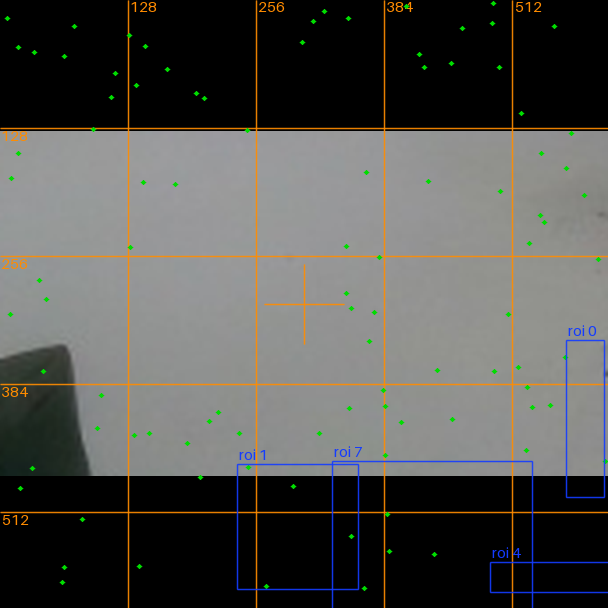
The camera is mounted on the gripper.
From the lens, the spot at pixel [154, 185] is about 364 millimeters away.
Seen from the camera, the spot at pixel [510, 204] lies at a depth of 367 millimeters.
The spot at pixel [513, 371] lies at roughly 255 millimeters from the camera.
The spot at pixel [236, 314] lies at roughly 277 millimeters from the camera.
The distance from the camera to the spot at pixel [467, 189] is 378 millimeters.
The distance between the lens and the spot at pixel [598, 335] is 277 millimeters.
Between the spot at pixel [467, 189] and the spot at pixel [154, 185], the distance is 150 millimeters.
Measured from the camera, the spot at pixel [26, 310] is 274 millimeters away.
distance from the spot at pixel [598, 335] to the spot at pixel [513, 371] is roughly 45 millimeters
